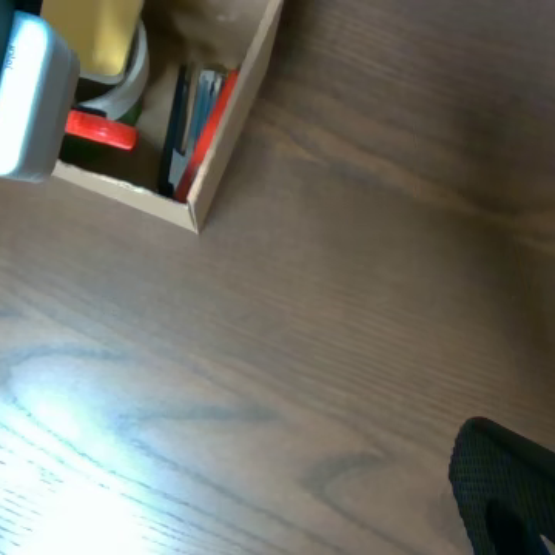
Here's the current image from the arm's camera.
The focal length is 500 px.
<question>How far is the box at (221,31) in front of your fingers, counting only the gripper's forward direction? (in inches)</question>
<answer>12.0 inches.</answer>
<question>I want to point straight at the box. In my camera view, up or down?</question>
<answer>Up.</answer>
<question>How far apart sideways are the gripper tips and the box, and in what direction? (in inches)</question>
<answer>0.2 inches to the right.</answer>
